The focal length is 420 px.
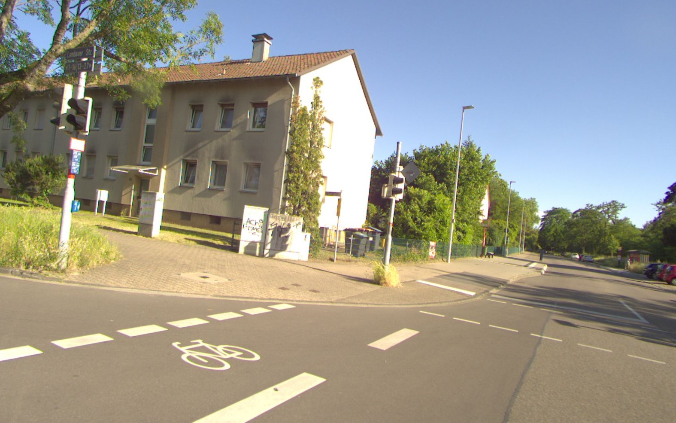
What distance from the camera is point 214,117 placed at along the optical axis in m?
20.9

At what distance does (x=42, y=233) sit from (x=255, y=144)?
41.0 feet

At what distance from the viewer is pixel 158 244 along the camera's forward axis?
41.0ft

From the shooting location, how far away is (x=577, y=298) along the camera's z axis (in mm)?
15036

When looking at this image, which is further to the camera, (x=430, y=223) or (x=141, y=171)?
(x=430, y=223)

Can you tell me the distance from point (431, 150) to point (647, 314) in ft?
61.7

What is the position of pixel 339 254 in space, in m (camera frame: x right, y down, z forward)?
(0.06, 1.62, 16.77)

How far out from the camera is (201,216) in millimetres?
20920

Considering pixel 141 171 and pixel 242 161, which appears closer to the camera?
pixel 242 161

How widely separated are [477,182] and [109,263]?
26011 mm

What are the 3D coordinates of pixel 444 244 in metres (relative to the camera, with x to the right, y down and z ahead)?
(6.53, 1.94, 26.18)

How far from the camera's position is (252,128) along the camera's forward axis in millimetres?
20126

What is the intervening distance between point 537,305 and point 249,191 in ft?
42.1

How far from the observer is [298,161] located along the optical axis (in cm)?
1396

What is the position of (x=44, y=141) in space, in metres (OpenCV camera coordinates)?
(-19.13, -4.42, 27.41)

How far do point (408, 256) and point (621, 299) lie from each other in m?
8.25

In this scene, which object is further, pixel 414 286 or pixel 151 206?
pixel 151 206

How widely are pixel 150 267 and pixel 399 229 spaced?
733 inches

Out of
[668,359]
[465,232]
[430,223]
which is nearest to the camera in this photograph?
[668,359]

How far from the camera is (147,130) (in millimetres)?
23087

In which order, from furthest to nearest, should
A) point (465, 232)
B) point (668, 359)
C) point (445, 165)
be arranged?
point (465, 232) > point (445, 165) > point (668, 359)

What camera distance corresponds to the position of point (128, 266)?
8521 mm

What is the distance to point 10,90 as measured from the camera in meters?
11.2
